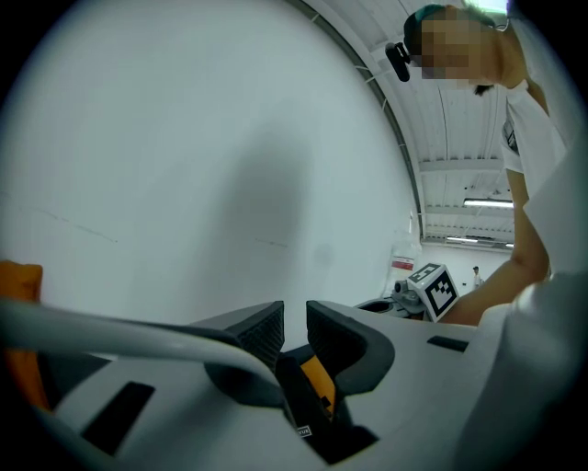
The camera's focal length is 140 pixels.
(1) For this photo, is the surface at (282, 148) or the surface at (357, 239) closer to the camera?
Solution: Between the surface at (357, 239) and the surface at (282, 148), the nearer to the camera turns out to be the surface at (282, 148).
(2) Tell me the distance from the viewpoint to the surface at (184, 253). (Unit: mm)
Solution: In camera coordinates, the surface at (184, 253) has a depth of 236 millimetres.
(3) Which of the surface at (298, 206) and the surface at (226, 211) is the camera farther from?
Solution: In this photo, of the surface at (298, 206) and the surface at (226, 211), the more distant one is the surface at (298, 206).
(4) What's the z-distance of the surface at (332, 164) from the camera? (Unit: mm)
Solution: The surface at (332, 164) lies at roughly 513 millimetres from the camera.
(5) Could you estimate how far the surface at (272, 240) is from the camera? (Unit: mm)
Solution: The range from the camera to the surface at (272, 240) is 367 millimetres.
